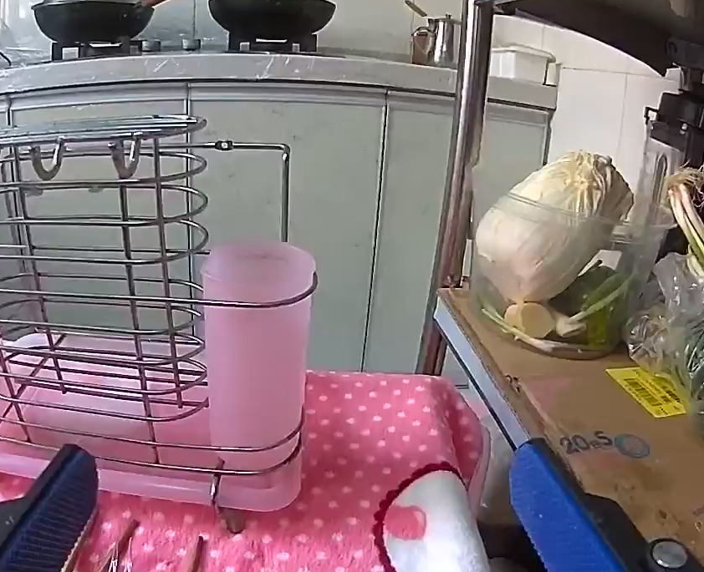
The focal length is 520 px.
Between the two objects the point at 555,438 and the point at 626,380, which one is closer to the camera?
the point at 555,438

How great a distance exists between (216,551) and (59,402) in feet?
0.522

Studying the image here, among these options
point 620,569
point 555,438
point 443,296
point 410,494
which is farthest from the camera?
point 443,296

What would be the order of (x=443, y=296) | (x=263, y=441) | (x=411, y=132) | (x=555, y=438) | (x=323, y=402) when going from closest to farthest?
1. (x=263, y=441)
2. (x=555, y=438)
3. (x=323, y=402)
4. (x=443, y=296)
5. (x=411, y=132)

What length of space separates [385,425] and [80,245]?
87.6 centimetres

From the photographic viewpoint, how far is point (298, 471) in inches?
12.24

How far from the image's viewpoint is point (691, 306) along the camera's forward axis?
0.400 m

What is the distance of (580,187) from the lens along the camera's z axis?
48.9cm

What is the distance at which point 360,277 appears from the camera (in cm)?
114.0

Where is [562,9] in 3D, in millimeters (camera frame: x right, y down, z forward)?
(258, -329, 515)

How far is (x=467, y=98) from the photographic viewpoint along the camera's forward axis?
0.555 meters

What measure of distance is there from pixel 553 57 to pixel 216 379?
3.532 ft

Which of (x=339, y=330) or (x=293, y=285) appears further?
(x=339, y=330)

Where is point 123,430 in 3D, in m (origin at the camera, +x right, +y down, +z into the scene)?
(-0.152, 0.097, 0.311)

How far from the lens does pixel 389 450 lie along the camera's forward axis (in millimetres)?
373

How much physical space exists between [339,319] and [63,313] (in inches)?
25.35

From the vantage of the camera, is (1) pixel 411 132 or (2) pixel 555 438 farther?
(1) pixel 411 132

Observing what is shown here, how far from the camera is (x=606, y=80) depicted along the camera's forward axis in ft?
2.783

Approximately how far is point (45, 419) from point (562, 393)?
416 mm

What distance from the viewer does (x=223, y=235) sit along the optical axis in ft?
3.444

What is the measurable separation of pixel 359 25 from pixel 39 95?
95.8 centimetres

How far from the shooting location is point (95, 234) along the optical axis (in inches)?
39.13

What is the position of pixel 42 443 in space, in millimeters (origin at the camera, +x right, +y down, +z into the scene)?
(-206, 106, 288)
